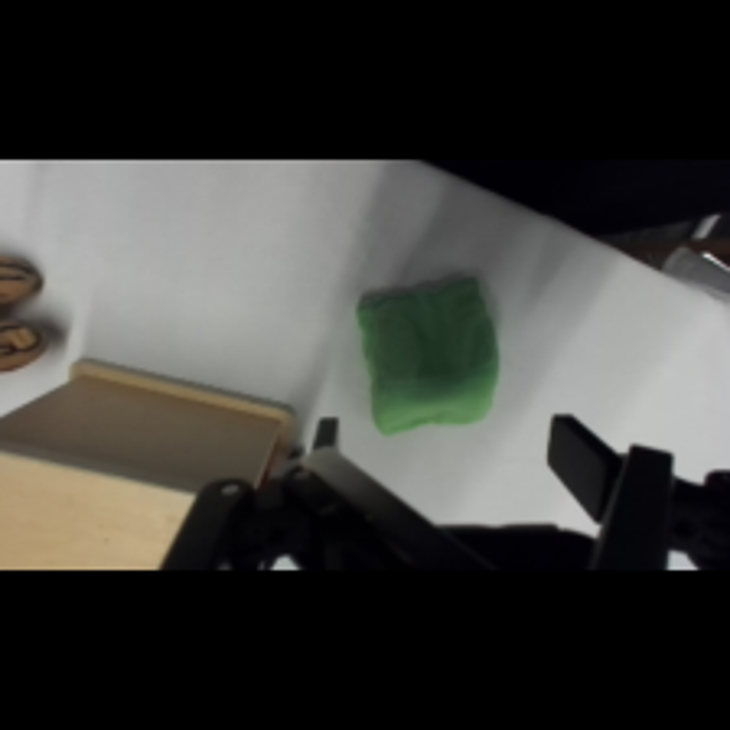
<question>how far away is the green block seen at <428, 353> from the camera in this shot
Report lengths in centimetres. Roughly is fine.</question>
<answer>23 centimetres.</answer>
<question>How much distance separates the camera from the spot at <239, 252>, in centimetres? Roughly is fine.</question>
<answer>25 centimetres.</answer>
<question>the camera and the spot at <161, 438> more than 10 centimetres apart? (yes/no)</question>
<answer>Yes.</answer>
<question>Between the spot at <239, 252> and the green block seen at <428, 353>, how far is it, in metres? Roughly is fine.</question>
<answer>0.13 metres.</answer>
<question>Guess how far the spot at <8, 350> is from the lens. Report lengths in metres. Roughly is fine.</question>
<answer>0.22 metres.</answer>
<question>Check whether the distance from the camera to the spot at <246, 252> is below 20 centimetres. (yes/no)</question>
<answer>No.</answer>
